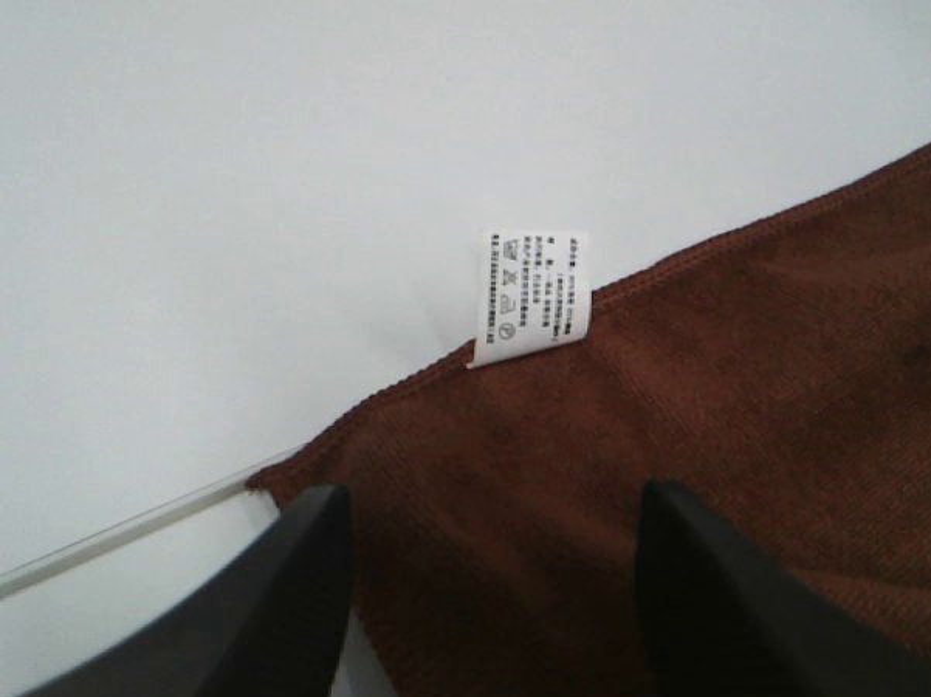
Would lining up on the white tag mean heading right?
yes
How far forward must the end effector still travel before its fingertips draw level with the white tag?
~8.7cm
